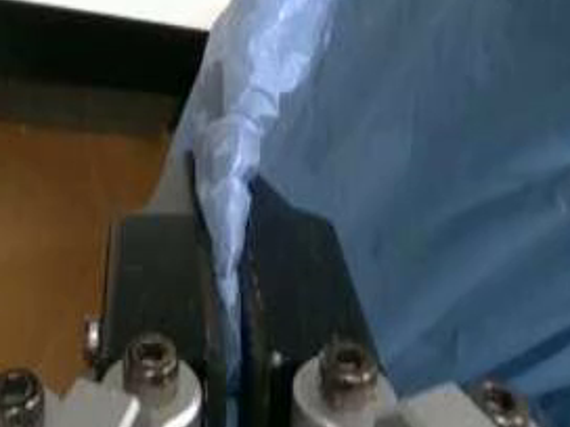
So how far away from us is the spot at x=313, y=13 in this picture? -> Around 0.120 meters.
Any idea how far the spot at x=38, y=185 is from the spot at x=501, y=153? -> Around 0.984 meters.
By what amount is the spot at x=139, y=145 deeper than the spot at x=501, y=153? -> The spot at x=139, y=145 is farther by 1.022 meters.
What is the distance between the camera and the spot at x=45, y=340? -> Approximately 0.973 meters.
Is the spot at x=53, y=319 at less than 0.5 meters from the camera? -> No
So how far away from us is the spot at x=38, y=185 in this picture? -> About 1.087 meters.
